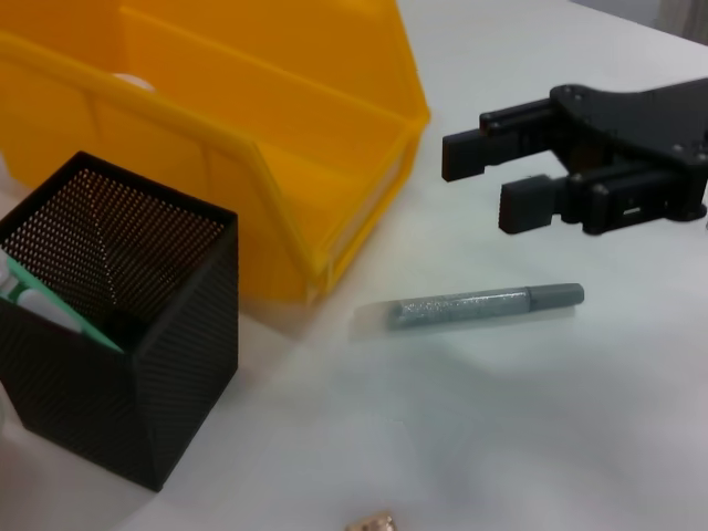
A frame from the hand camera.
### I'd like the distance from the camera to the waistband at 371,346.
Not in the image.

### Where in the image can you see any bin?
278,111

